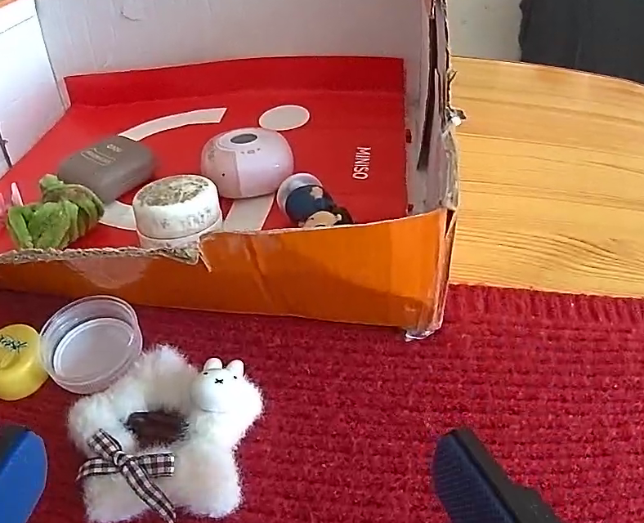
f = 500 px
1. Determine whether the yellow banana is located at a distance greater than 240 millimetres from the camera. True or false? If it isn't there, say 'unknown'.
unknown
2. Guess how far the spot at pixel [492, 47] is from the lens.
1222 millimetres
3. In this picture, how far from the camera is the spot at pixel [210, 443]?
132 millimetres
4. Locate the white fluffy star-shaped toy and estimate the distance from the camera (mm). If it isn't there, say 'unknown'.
[163, 440], 135 millimetres
